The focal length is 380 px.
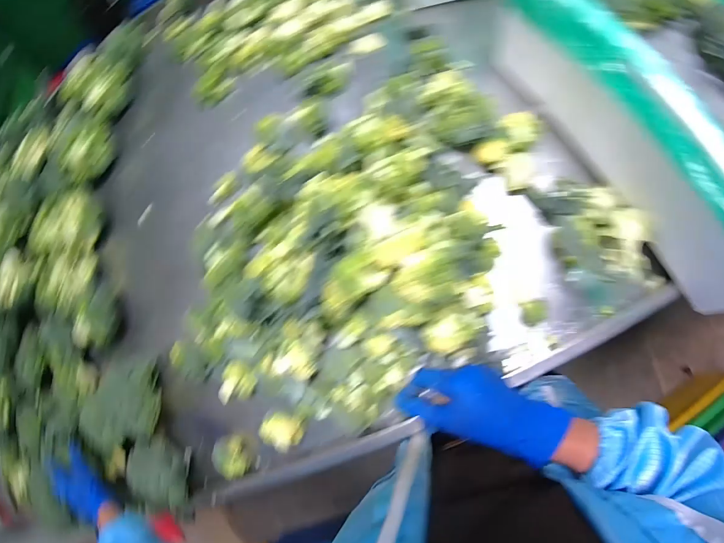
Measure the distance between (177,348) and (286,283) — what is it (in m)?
0.235

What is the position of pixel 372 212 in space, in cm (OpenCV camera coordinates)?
(1.1, -6.8, 43.4)

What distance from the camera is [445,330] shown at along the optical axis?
1.465 feet

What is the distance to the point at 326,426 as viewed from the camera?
514 millimetres

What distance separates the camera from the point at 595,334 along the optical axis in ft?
1.440

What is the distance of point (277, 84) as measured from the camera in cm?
61.3

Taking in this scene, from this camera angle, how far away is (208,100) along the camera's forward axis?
24.08 inches

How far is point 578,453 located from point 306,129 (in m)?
0.555

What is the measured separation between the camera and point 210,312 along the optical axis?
0.538 m

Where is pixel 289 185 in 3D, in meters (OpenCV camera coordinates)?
(-0.105, -0.118, 0.515)

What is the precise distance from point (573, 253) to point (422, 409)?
11.44 inches

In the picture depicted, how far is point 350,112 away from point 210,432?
1.905 ft

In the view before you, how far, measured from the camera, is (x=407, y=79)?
1.800 feet

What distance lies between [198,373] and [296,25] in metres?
0.622

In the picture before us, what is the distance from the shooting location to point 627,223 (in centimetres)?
42.7

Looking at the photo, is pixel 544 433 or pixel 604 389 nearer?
pixel 544 433

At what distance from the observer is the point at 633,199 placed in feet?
1.403

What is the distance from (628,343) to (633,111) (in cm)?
121.5

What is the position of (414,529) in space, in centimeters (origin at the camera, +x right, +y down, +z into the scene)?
(2.8, 20.5, 24.8)
